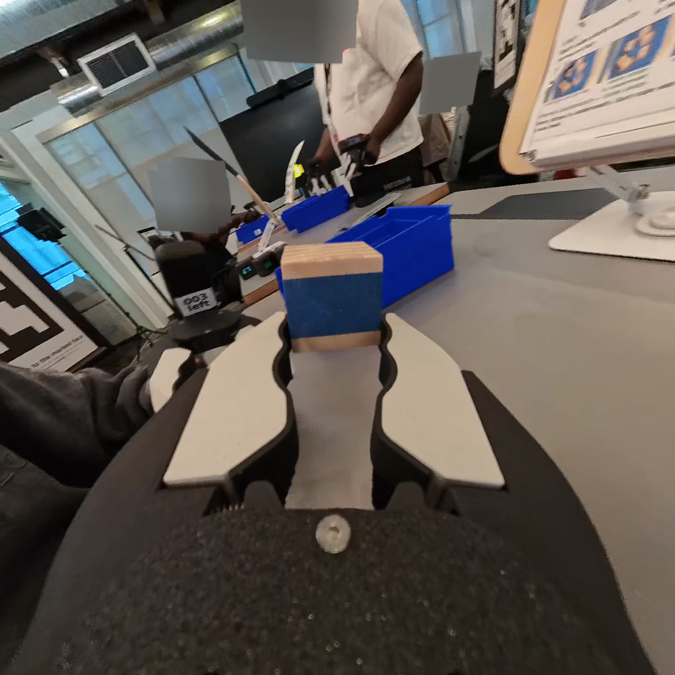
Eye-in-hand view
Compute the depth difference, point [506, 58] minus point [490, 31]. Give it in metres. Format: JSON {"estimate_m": -3.50}
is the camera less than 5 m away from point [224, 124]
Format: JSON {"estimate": true}
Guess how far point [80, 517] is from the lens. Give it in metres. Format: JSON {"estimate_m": 0.05}
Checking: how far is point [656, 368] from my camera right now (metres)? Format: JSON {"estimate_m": 0.22}
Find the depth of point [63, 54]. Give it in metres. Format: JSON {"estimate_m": 3.06}
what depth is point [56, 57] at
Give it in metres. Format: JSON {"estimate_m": 2.97}
